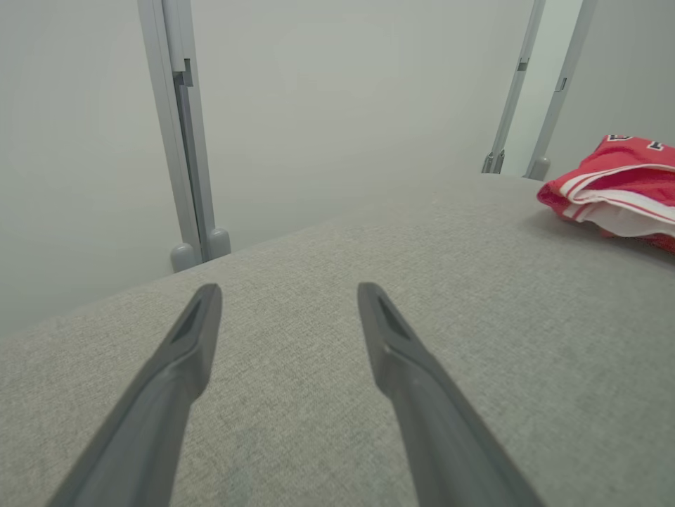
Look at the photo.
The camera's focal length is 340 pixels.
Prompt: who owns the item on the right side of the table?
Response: can't tell from the photo

Prompt: What's the camera depth reading for the point at (x=619, y=282)?
Response: 28.4 centimeters or so.

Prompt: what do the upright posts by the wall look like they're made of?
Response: metal, it seems

Prompt: How much distance separates the camera from the point at (x=332, y=210)?
Response: Somewhere near 78.1 centimeters.

Prompt: From the point at (x=332, y=210), how far is the garment located at (x=656, y=193)?
Response: My estimate is 55.3 centimeters.

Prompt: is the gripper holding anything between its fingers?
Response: no, there's nothing between the fingers.

Prompt: Would the garment located at (x=656, y=193) be farther from the viewpoint than the point at (x=140, y=428)?
Response: yes

